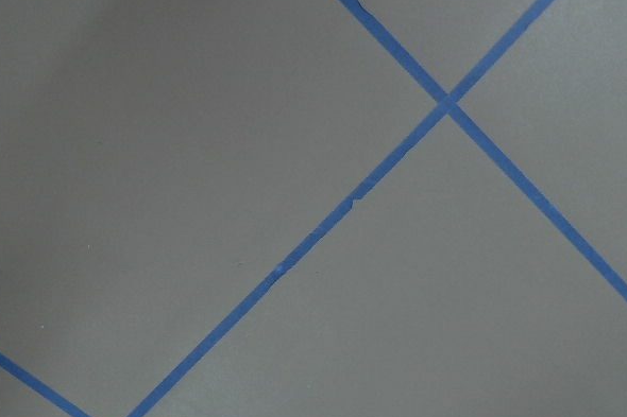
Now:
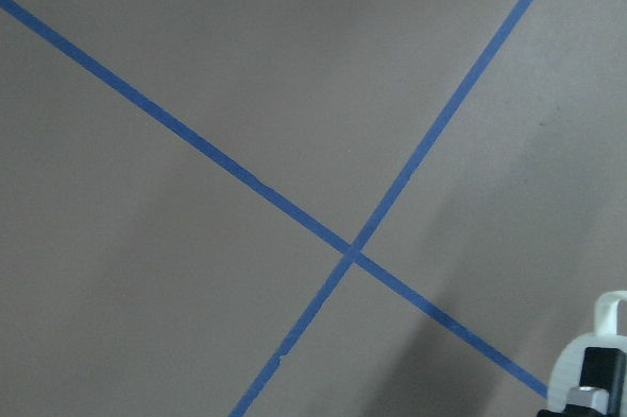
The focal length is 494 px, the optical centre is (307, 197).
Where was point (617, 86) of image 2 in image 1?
out of view
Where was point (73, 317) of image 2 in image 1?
[147, 128]
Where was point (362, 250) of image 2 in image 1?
[459, 103]
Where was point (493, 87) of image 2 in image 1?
out of view
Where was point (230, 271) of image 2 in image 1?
[315, 103]
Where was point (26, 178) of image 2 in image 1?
out of view
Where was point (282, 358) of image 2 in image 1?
[355, 201]
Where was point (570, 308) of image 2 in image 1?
out of view
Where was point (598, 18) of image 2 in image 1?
out of view
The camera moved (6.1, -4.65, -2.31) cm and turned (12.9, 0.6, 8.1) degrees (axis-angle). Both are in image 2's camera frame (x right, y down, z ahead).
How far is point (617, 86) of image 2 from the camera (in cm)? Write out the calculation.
Same point in image 1: out of view, so can't triangulate
Estimated depth ≈ 43.4 cm
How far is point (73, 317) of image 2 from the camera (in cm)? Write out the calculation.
Same point in image 1: (147, 128)
Lens distortion: small
Corrected for the turn = (147, 128) rotated by (-12.9, -0.6, -8.1) degrees = (141, 263)
Disparity in x = 141 - 73 = 68 px
Pixels from centre = 141 - 307 = -166 px
Depth = (focal length × move right - pixels from centre × move ahead) / disparity = (494 × 6.1 - (-166) × (-2.31)) / 68 = (3013.4 - 383.46) / 68 = 2629.94 / 68 = 38.7 cm
